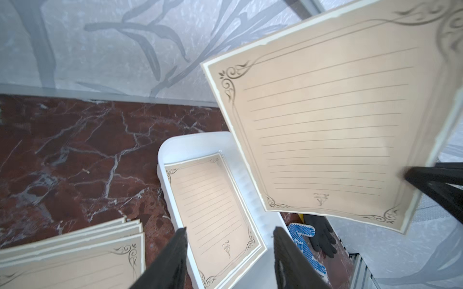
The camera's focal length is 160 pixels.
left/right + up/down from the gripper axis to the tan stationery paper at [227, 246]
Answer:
Left: 0.6 centimeters, down: 27.0 centimeters
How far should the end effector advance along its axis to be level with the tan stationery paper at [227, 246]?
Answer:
Roughly 16.6 centimeters
